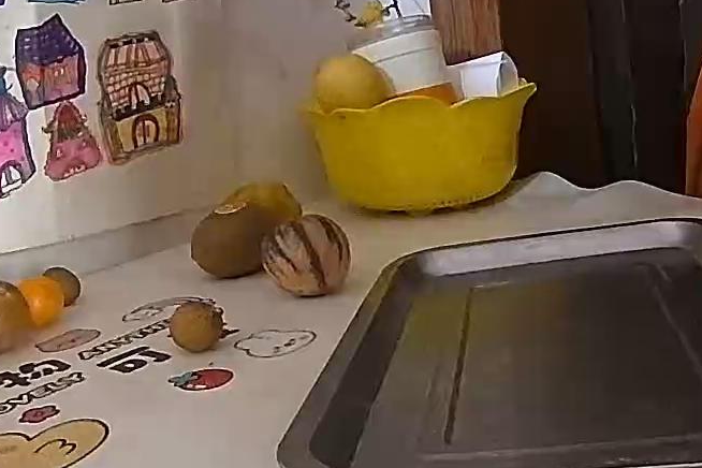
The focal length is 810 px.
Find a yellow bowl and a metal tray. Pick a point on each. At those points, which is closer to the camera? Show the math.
Yellow bowl: at (413, 152), depth ≈ 62.5 cm
Metal tray: at (634, 346), depth ≈ 33.9 cm
Comparison: 33.9 < 62.5
Answer: metal tray
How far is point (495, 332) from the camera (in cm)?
38.4
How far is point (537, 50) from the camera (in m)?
0.78
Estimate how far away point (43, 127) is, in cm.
54.0
